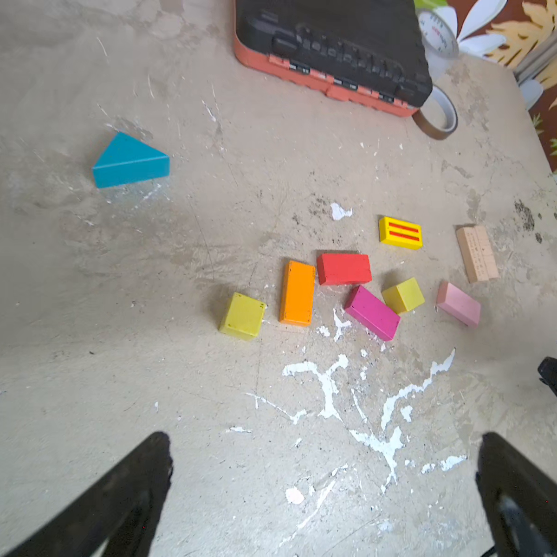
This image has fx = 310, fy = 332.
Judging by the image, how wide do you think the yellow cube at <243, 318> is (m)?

0.029 meters wide.

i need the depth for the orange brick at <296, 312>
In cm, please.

About 30.2 centimeters from the camera.

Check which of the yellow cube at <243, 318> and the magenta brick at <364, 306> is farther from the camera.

The magenta brick is farther.

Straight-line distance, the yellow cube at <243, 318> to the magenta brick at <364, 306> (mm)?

It's about 134 millimeters.

